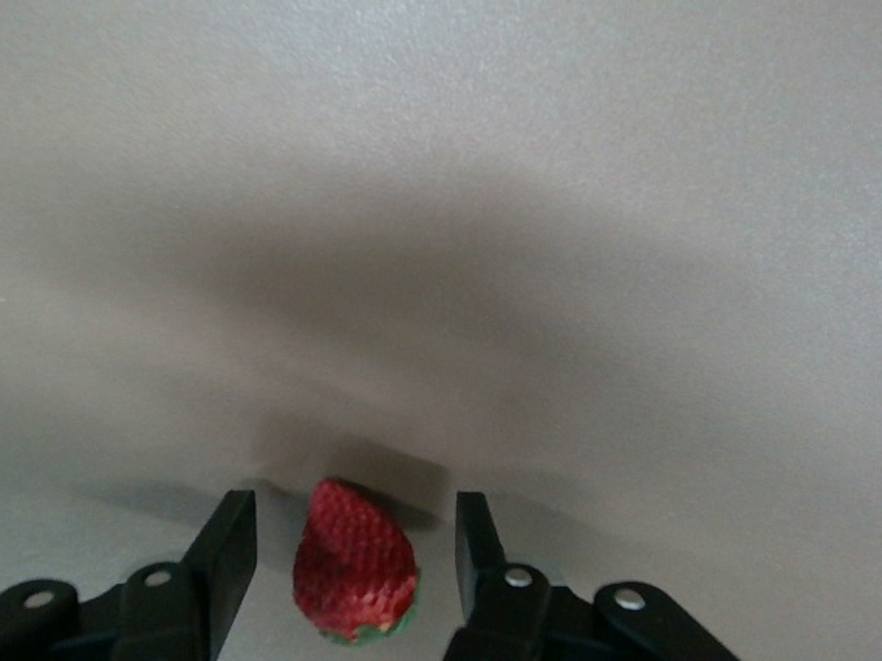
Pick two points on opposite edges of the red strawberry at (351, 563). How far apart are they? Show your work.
True size ≈ 3.0 cm
Opposite edges: (297, 549), (417, 580)
Apparent size = sqrt((417 - 297)^2 + (580 - 549)^2) = 124 px
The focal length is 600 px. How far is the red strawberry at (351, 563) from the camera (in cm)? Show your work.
Distance = focal length * true size / apparent size = 600 * 3.0 / 124 = 14.5 cm
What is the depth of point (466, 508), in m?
0.147
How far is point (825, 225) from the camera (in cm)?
14.0
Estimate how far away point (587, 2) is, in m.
0.127
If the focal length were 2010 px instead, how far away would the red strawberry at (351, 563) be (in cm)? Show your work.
Distance = focal length * true size / apparent size = 2010 * 3.0 / 124 = 48.6 cm
